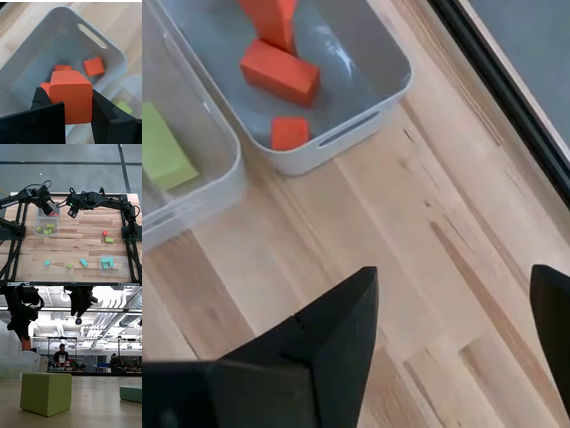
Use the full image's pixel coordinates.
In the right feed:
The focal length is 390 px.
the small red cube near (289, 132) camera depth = 353 millimetres
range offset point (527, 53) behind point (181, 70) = 1079 millimetres
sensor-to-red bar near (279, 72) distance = 356 millimetres
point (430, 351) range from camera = 342 millimetres
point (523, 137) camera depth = 391 millimetres
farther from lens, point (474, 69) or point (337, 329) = point (474, 69)
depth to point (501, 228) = 372 millimetres
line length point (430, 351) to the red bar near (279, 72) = 283 millimetres
